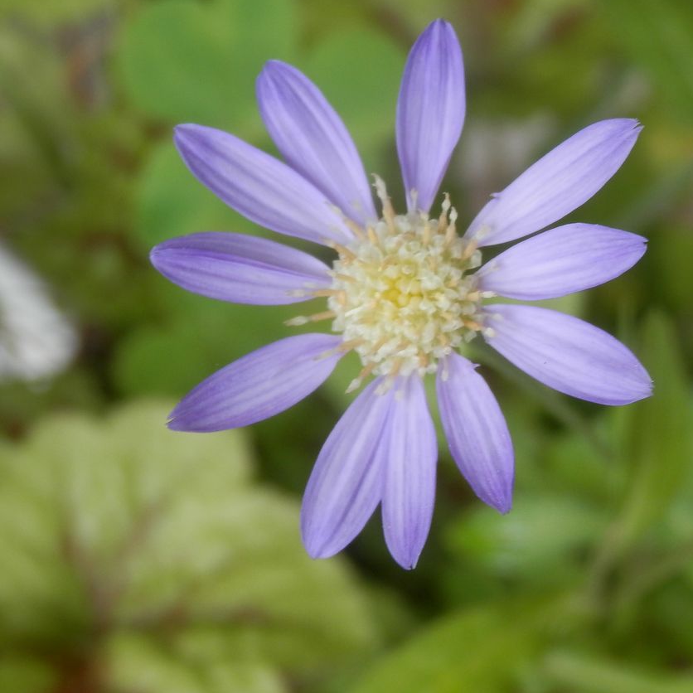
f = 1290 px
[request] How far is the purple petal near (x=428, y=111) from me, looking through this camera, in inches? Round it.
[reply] 4 in.
